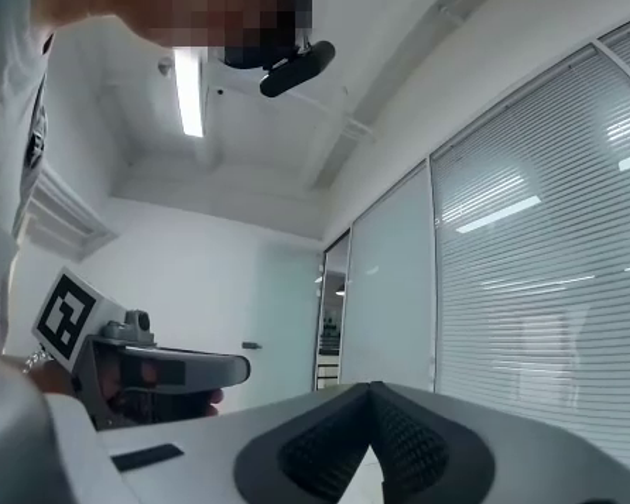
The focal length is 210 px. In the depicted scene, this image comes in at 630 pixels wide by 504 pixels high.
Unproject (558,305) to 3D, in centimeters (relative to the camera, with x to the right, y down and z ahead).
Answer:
(72.4, 14.3, 37.0)

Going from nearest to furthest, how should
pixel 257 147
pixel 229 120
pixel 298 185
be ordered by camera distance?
1. pixel 229 120
2. pixel 257 147
3. pixel 298 185

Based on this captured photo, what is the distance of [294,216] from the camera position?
122.77 inches

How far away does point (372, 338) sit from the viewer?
134.8 centimetres

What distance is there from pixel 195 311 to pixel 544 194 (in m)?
3.08

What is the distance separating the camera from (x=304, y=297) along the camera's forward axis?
8.861ft

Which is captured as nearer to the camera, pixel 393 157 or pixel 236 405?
pixel 393 157

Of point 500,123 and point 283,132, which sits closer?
point 500,123

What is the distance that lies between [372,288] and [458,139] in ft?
3.74

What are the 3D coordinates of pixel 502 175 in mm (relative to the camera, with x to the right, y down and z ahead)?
(776, -361, 682)

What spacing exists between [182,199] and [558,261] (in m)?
3.59

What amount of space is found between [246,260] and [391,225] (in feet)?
6.26

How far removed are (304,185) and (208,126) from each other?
5.036 feet

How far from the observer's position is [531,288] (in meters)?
0.47

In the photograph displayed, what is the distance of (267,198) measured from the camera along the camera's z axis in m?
3.12

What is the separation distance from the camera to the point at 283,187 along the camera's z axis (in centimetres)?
323.8

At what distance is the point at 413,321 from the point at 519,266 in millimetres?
608

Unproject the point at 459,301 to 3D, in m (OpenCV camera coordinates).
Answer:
(0.621, 0.207, 0.766)

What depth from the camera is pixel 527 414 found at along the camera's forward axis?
1.112 ft

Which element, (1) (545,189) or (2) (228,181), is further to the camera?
(2) (228,181)

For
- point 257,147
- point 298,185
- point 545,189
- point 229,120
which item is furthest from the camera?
point 298,185

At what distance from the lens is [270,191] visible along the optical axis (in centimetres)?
316.4

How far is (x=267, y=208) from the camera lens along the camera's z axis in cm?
306.4
